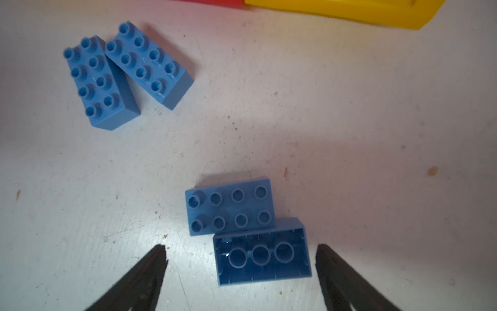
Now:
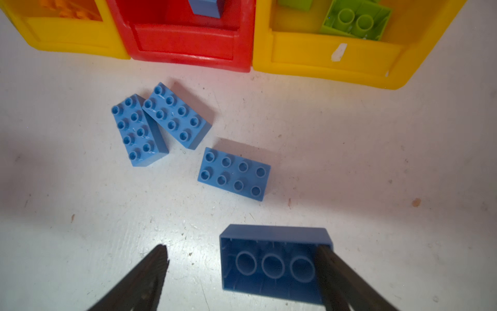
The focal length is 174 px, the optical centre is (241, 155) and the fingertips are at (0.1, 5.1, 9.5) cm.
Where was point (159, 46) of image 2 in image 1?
out of view
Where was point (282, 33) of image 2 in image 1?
out of view
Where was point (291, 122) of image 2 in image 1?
[289, 77]
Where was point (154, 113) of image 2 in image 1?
[119, 58]
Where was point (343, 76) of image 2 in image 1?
[357, 12]
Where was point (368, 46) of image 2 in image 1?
out of view
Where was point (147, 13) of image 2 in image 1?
out of view
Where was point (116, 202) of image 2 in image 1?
[74, 175]
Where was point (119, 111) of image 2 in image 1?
[73, 55]
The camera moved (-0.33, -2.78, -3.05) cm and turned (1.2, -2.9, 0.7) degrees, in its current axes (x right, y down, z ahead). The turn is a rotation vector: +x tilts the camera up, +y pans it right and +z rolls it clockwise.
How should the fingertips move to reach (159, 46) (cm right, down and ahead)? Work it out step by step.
In image 1: out of view, so can't triangulate
Depth by eye ≈ 16.4 cm
Right of the camera ≈ -7.7 cm
Down from the camera ≈ -9.5 cm
Offset = (right, down, depth) − fingertips = (-7.7, -9.5, 16.4) − (0.1, 5.1, 9.5) = (-7.8, -14.6, 6.9) cm
Is that point where the fingertips would close? no
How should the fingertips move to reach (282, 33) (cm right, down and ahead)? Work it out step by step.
In image 1: out of view, so can't triangulate
Depth by eye ≈ 13.6 cm
Right of the camera ≈ 3.3 cm
Down from the camera ≈ -8.9 cm
Offset = (right, down, depth) − fingertips = (3.3, -8.9, 13.6) − (0.1, 5.1, 9.5) = (3.2, -14.0, 4.1) cm
Is that point where the fingertips would close? no
